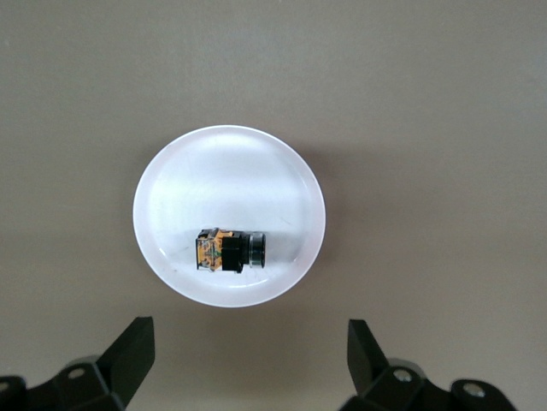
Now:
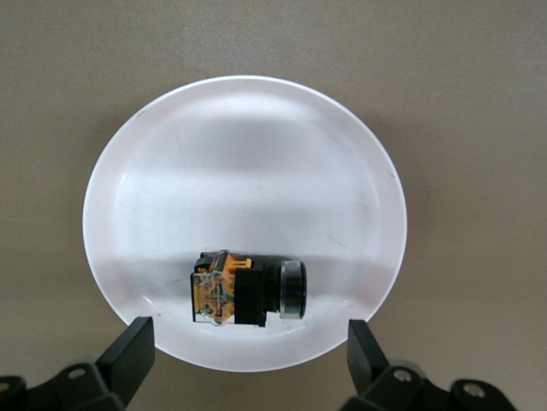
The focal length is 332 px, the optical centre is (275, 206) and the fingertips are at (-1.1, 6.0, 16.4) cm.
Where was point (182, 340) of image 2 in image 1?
[190, 286]
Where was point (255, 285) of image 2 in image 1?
[234, 246]
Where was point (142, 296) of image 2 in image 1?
[165, 258]
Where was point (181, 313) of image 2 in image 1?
[189, 270]
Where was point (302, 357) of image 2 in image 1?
[266, 296]
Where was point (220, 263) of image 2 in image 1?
[214, 234]
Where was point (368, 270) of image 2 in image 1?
[306, 239]
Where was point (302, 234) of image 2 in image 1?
[265, 217]
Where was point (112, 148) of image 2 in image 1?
[151, 166]
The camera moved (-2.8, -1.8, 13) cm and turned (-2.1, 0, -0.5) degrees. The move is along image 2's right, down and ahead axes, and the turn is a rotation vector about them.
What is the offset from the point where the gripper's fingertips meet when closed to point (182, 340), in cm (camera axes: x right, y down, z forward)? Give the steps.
In image 1: (190, 286)
Lens distortion: small
Without the rotation = (190, 286) rotated by (2.1, 0, 0.5) degrees = (190, 272)
Disparity in y = 272 - 340 = -68 px
Pixels from centre = 272 - 206 = 66 px
Depth = (focal length × move down - pixels from centre × move ahead) / disparity = (332 × (-1.8) - 66 × 13) / (-68) = (-597.6 - 858) / (-68) = -1455.6 / (-68) = 21.4 cm
Right of the camera = (x - centre x) × depth / focal length = (182 - 275) × 21.4 / 332 = -6.0 cm
Down from the camera = (y - centre y) × depth / focal length = (340 - 206) × 21.4 / 332 = 8.6 cm
Offset = (right, down, depth) - fingertips = (-6.0, 8.6, 21.4) - (-1.1, 6.0, 16.4) = (-4.9, 2.6, 5.0) cm
Would closing now pinch that exact spot? no
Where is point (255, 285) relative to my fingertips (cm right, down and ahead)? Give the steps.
In image 1: (234, 246)
Lens distortion: small
Without the rotation = (234, 246) rotated by (2.1, 0, 0.5) degrees = (234, 233)
Disparity in y = 233 - 285 = -52 px
Pixels from centre = 233 - 206 = 27 px
Depth = (focal length × move down - pixels from centre × move ahead) / disparity = (332 × (-1.8) - 27 × 13) / (-52) = (-597.6 - 351) / (-52) = -948.6 / (-52) = 18.2 cm
Right of the camera = (x - centre x) × depth / focal length = (255 - 275) × 18.2 / 332 = -1.1 cm
Down from the camera = (y - centre y) × depth / focal length = (285 - 206) × 18.2 / 332 = 4.3 cm
Offset = (right, down, depth) - fingertips = (-1.1, 4.3, 18.2) - (-1.1, 6.0, 16.4) = (0.0, -1.7, 1.8) cm
Would closing now pinch that exact spot? no
